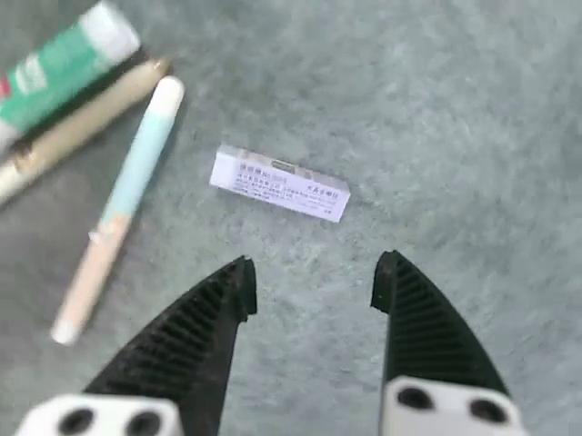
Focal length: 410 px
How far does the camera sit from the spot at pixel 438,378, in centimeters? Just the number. 8.2
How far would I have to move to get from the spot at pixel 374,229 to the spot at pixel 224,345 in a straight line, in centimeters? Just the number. 11.4
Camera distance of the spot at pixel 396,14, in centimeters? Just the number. 16.9
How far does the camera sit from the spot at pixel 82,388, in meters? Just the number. 0.222
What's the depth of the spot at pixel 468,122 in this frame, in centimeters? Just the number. 18.4
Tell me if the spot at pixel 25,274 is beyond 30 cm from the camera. no
